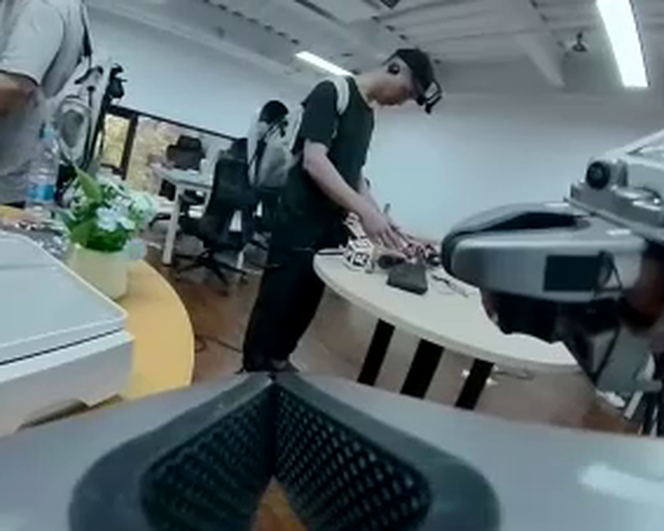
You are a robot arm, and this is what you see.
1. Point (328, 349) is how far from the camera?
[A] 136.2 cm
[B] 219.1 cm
[B] 219.1 cm
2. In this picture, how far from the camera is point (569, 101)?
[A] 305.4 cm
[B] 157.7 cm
[A] 305.4 cm
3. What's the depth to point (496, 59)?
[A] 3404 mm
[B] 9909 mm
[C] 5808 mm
[A] 3404 mm
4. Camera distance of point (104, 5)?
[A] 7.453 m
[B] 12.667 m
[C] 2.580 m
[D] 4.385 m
[C] 2.580 m
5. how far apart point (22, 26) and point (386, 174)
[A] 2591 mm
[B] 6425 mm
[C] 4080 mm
[C] 4080 mm
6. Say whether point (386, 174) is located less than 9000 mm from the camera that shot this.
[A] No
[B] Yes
[B] Yes
